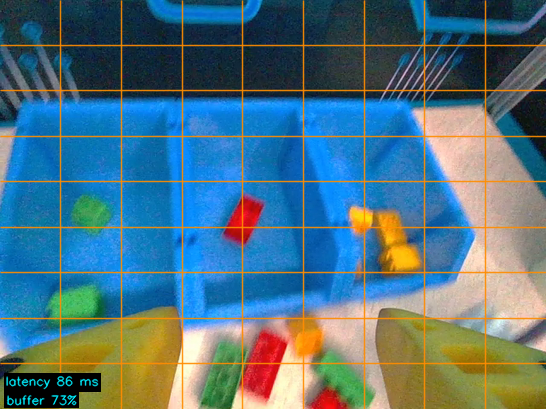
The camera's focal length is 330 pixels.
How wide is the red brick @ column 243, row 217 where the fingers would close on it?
about 3.2 centimeters
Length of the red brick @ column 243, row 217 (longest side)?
about 6.2 centimeters
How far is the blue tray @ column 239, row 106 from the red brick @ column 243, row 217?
about 13.4 centimeters
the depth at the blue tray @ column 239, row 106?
about 39.0 centimeters
